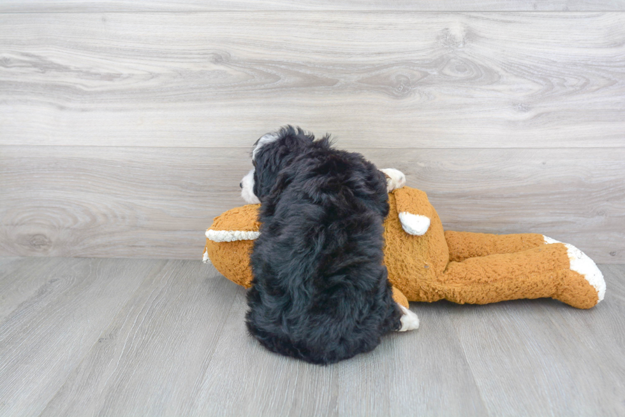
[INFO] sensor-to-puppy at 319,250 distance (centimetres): 71
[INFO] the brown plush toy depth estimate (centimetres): 85
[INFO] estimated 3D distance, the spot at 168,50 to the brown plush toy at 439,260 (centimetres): 53
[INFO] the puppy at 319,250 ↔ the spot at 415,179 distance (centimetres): 32
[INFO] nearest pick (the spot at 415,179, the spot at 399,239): spot at 399,239
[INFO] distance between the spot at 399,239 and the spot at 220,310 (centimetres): 28
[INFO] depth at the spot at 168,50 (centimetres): 95
